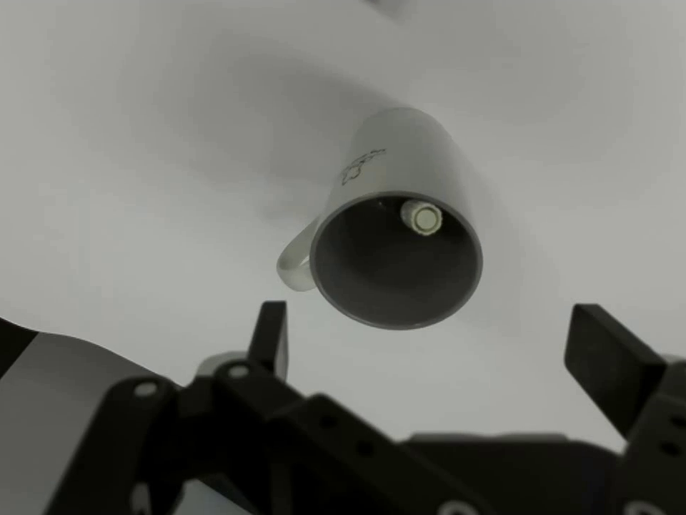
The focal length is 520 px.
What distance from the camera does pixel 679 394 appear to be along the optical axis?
108 mm

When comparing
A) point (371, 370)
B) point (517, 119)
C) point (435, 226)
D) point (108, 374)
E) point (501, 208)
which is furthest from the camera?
point (108, 374)

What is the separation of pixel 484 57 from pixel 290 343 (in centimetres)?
29.2

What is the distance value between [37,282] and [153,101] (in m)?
0.227

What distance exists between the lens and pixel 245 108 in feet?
1.166

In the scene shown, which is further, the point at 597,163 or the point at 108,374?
the point at 108,374

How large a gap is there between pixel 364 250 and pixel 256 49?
0.145m

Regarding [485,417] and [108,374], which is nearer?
[485,417]

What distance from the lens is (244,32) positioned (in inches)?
12.85

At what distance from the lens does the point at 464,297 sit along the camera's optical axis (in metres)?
0.264

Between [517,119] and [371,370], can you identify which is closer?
[517,119]

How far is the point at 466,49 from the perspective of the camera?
31.9 centimetres

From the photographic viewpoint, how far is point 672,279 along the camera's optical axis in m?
0.400

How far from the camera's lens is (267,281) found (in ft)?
1.455

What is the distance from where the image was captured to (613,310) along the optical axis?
42.3 centimetres

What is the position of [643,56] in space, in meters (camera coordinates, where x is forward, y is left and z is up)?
(0.311, -0.175, 0.118)

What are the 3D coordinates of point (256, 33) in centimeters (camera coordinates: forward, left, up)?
(32.6, 5.4, 13.9)

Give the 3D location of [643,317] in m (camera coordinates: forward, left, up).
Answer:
(0.425, -0.240, -0.048)

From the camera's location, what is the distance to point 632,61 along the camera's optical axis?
1.026ft

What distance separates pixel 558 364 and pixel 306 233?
0.277 metres

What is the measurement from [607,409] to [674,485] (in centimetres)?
6.7

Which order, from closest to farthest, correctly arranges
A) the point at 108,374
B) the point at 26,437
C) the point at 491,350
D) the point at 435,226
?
the point at 435,226 → the point at 491,350 → the point at 26,437 → the point at 108,374

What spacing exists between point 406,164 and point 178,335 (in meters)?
0.323
